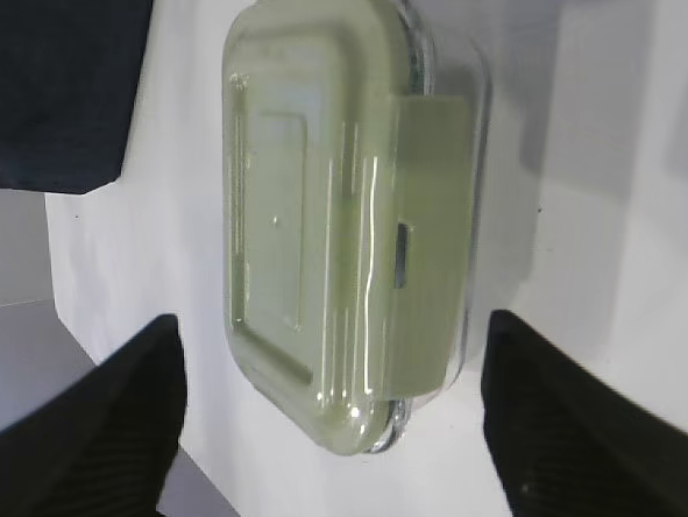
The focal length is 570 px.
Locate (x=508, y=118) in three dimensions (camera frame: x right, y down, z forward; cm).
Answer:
(5.6, -4.8, 19.4)

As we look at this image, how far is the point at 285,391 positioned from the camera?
0.198 metres

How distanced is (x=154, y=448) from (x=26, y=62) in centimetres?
37.8

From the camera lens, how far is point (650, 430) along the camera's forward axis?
0.258 feet

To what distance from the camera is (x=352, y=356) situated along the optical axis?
17.2 centimetres

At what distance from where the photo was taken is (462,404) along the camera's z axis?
0.227m

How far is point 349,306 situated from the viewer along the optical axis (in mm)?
169

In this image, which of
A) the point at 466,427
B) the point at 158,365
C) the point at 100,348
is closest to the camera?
the point at 158,365

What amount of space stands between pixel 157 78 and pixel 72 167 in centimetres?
11.8

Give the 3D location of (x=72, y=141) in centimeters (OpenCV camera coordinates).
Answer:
(-22.0, -9.5, 45.8)

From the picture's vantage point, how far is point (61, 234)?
766 millimetres

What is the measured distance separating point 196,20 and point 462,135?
274 mm

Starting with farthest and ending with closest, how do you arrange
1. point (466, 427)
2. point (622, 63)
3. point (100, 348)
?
point (100, 348), point (466, 427), point (622, 63)

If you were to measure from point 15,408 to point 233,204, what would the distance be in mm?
1213

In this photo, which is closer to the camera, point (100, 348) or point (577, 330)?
point (577, 330)

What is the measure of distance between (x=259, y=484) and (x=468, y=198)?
11.23 inches

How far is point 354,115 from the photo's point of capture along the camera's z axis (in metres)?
0.155

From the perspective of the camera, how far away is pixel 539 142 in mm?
185

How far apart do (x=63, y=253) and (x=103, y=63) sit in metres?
0.421

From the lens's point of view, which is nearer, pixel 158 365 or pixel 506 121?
pixel 158 365

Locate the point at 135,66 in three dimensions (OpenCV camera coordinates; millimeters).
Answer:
(-162, -149, 438)

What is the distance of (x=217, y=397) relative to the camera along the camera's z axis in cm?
42.0

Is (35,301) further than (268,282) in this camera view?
Yes
